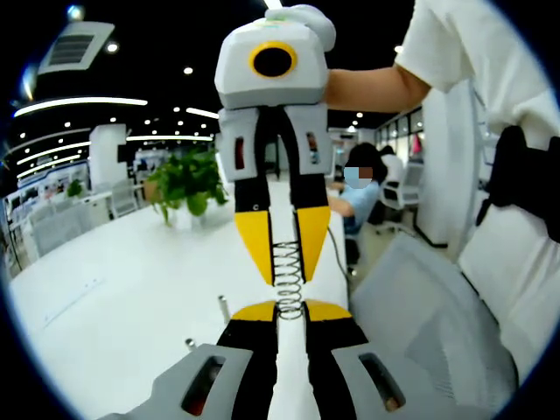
1. distance from pixel (x=248, y=100) to pixel (x=328, y=297), in cm? Tell me briefly.
Best guess: 33.4 cm.
2. how far away is pixel (x=236, y=150) from pixel (x=335, y=239)
I need it in cm. Tell me briefly.
Roughly 49.2 cm.
3. Pixel (x=151, y=163) further away than pixel (x=328, y=297)? Answer yes or no.
Yes
